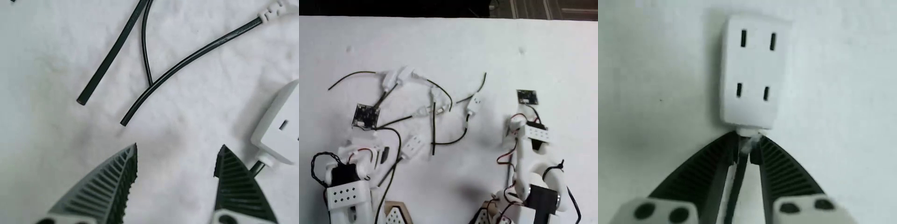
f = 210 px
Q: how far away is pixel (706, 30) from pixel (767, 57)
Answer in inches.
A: 1.4 inches
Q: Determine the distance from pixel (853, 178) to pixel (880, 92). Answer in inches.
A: 2.1 inches
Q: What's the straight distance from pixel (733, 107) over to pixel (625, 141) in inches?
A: 2.7 inches
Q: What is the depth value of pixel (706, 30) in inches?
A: 4.1 inches
